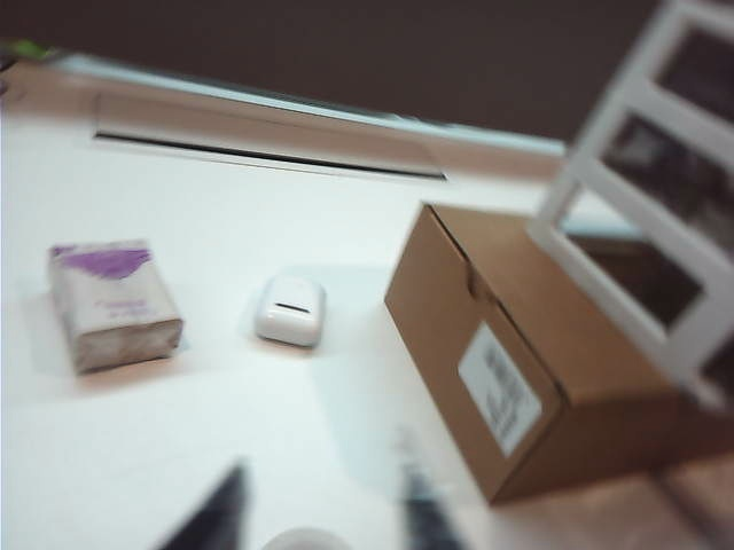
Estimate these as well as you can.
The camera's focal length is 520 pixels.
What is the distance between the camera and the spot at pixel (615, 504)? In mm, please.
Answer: 308
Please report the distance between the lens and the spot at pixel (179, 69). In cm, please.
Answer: 57.1
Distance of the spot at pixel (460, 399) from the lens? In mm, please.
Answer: 306
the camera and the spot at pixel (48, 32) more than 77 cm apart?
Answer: No
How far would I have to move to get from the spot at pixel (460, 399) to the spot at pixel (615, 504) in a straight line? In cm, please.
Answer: 11.0
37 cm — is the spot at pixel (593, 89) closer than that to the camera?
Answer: No
